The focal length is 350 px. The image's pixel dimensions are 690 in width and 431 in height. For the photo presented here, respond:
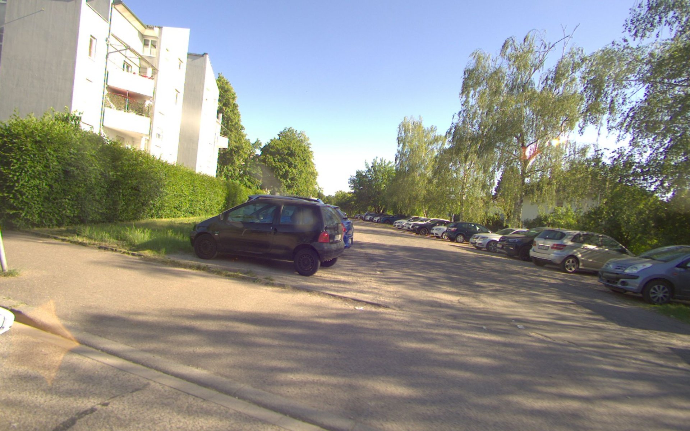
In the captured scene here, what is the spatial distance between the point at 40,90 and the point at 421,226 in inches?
1069

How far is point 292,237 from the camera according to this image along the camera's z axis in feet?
23.4

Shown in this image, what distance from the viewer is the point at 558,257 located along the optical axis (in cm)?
1308

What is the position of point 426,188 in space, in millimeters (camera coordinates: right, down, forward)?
(9058, -3973, 40358)

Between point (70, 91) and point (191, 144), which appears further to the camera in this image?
point (191, 144)

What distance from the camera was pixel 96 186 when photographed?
1036 centimetres

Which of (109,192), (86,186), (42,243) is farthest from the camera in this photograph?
(109,192)

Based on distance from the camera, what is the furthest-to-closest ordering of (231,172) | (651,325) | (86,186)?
1. (231,172)
2. (86,186)
3. (651,325)

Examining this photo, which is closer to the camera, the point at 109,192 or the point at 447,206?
the point at 109,192

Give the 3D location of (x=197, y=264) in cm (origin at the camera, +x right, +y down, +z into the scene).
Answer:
(-289, 74, 690)

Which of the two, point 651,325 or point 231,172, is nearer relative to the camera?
point 651,325

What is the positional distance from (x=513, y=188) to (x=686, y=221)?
10519mm

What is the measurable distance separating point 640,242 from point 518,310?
13.7 m

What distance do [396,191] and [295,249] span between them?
3846 cm

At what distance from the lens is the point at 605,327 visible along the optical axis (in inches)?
225

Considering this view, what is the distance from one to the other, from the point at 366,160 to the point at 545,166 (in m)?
51.6

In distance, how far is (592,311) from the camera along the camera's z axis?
21.9 feet

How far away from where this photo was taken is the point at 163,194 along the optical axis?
1473cm

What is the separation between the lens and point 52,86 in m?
21.7

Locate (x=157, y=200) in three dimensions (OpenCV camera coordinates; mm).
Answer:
(-7652, -959, 14318)

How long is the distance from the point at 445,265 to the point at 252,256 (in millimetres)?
5970

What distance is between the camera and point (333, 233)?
7407mm

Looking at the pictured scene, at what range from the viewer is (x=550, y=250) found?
13.5m
